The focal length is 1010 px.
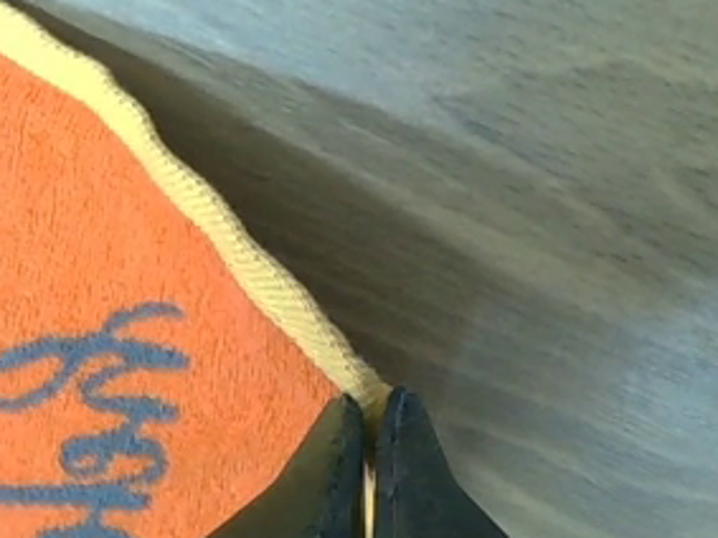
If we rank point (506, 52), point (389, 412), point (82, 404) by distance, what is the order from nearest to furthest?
1. point (389, 412)
2. point (506, 52)
3. point (82, 404)

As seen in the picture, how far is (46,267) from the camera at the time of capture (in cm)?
20.2

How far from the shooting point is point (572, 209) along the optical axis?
0.556 ft

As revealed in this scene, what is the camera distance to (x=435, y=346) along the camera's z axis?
187 mm

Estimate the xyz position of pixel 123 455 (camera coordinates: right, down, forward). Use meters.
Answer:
(-0.049, 0.039, 0.213)

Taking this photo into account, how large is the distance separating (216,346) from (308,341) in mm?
25

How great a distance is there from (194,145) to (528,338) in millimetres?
71

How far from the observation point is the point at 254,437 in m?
0.20

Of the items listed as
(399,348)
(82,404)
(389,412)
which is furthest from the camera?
(82,404)

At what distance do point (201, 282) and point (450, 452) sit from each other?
0.06 meters

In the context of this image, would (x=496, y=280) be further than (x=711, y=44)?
Yes

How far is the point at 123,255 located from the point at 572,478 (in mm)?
96

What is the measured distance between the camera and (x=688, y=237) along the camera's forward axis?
16.5cm

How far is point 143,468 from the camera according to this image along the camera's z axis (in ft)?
0.70

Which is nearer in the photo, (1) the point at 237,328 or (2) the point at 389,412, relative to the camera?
(2) the point at 389,412

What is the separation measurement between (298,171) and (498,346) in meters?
0.05

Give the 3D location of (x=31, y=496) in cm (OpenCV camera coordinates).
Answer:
(-7.3, 5.1, 22.6)

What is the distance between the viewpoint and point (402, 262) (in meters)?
0.18

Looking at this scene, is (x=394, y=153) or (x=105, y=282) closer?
(x=394, y=153)

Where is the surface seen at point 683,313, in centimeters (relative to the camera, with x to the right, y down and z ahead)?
(5.6, 0.8, 17.0)

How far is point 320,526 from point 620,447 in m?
0.10

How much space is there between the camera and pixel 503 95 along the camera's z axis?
0.17 meters

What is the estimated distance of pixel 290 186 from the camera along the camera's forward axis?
18.5 cm
